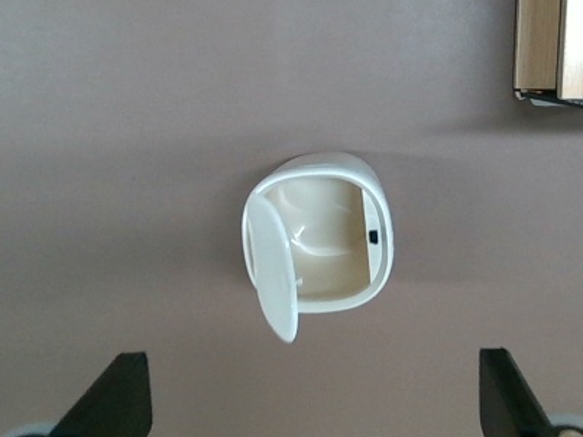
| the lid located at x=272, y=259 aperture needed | 38 mm. |
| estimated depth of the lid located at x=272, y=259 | 494 mm. |
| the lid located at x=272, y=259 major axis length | 124 mm. |
